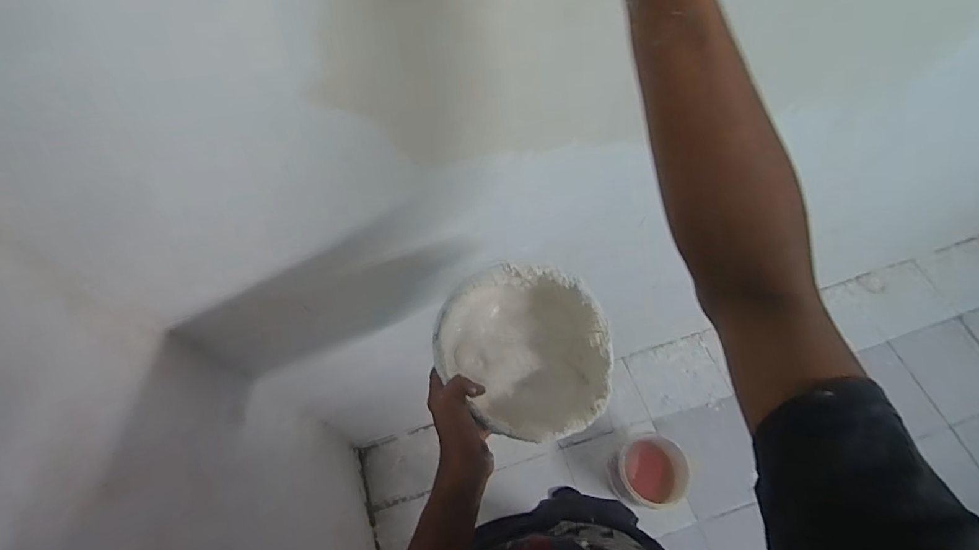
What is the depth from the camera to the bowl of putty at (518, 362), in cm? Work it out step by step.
Edges: (433, 353), (613, 353)
True size parallel to the image plane ≈ 20.0 cm
Size in pixels = 613 - 433 = 180 px
Focal length ≈ 480 px
Distance = focal length × true size / size in pixels = 480 × 20.0 / 180 = 53.3 cm
